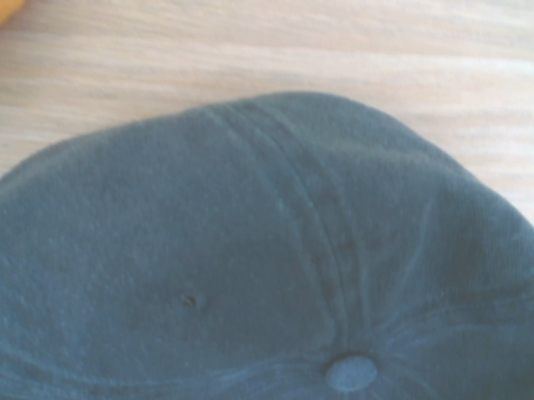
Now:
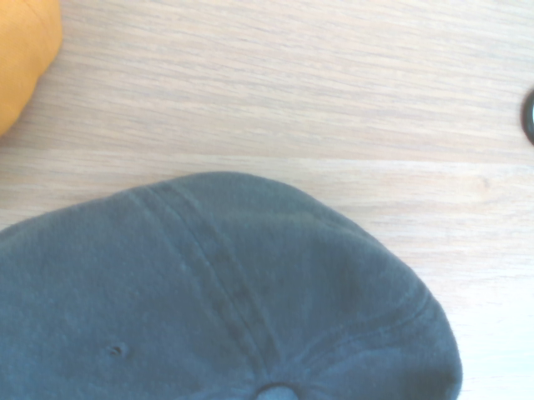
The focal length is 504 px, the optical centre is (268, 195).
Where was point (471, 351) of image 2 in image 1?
out of view
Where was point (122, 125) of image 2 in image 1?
[157, 7]
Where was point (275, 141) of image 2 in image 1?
[341, 31]
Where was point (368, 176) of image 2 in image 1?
[451, 77]
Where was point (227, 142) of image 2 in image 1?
[282, 31]
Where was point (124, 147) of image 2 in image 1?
[160, 34]
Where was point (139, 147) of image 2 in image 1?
[178, 35]
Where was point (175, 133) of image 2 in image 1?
[221, 19]
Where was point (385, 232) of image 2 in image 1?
[468, 146]
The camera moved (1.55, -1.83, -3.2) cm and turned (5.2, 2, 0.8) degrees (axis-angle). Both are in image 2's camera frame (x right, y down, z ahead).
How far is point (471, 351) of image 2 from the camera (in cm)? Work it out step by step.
In image 1: out of view, so can't triangulate
Estimated depth ~ 22.5 cm
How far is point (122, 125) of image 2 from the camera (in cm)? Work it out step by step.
In image 1: (157, 7)
Lens distortion: small
With the camera's turn undone = (157, 7) rotated by (-5.2, -2, -0.8) degrees = (140, 58)
Parallax in y = 58 - 125 = -67 px
Pixels from centre = 58 - 195 = -137 px
Depth = (focal length * move down - pixels from centre * move ahead) / parallax = (504 * (-1.83) - (-137) * (-3.2)) / (-67) = (-922.32 - 438.4) / (-67) = -1360.72 / (-67) = 20.3 cm
